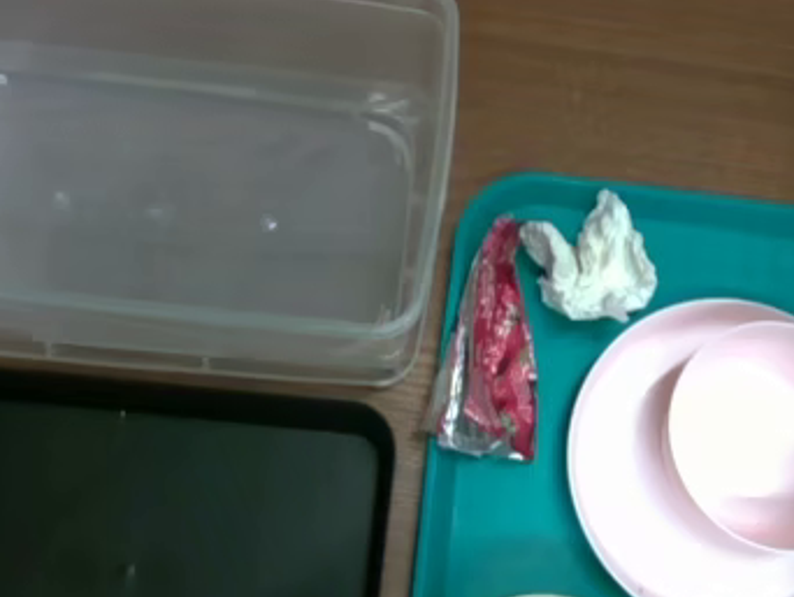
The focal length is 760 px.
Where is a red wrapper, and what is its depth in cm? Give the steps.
Pixel: (481, 416)
Edge pixels: (480, 453), (494, 224)
Size in pixels = sqrt((494 - 480)**2 + (453 - 224)**2) = 229 px
Physical size ~ 12.7 cm
Distance = focal length * physical size / size in pixels = 760 * 12.7 / 229 = 42.1 cm
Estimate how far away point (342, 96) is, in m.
0.448
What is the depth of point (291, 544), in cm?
39.6
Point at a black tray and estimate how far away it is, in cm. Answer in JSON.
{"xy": [42, 505], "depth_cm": 39.1}
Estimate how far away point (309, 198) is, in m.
0.440
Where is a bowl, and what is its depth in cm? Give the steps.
Pixel: (774, 403)
Edge pixels: (769, 324), (789, 551)
Size in pixels = sqrt((789 - 769)**2 + (551 - 324)**2) = 228 px
Physical size ~ 12.5 cm
Distance = focal length * physical size / size in pixels = 760 * 12.5 / 228 = 41.7 cm
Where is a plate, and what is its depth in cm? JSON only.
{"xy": [744, 593], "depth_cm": 40.5}
